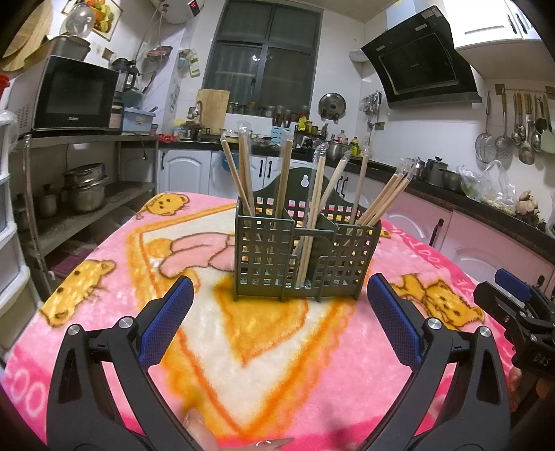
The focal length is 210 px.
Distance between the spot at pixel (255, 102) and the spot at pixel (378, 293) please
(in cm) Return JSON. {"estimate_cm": 224.1}
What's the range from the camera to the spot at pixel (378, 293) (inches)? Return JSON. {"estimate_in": 3.6}
